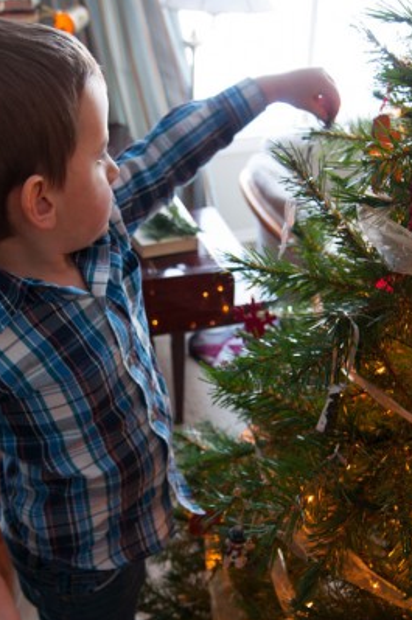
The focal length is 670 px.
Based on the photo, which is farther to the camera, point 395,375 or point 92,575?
point 92,575

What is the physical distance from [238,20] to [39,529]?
9.13ft

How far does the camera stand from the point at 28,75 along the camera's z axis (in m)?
0.61

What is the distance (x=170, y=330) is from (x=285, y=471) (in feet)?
3.87

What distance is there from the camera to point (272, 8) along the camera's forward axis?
2170mm

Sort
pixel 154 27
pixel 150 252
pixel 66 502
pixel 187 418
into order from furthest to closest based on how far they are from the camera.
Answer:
pixel 154 27 > pixel 187 418 > pixel 150 252 > pixel 66 502

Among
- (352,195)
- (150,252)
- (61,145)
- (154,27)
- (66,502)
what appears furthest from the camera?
(154,27)

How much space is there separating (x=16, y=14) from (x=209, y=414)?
1308 millimetres

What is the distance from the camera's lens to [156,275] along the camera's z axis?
1.65 m

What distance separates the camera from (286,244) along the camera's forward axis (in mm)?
680

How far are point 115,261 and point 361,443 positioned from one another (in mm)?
380

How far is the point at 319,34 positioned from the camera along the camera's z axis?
306cm

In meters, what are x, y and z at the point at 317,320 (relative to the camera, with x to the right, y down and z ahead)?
(0.09, 0.01, 0.57)

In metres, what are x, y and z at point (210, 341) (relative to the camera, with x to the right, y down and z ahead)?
(0.02, 0.12, 2.52)

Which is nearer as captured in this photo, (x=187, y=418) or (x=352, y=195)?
(x=352, y=195)

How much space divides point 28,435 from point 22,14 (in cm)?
161

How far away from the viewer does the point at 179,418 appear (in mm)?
2073

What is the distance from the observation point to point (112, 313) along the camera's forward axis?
30.6 inches

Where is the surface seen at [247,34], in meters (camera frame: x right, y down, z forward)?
(0.18, -1.22, 3.11)

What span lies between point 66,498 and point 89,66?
0.48 meters

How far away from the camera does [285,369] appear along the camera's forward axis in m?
0.63

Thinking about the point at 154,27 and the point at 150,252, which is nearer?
the point at 150,252

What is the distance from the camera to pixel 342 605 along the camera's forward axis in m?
0.66
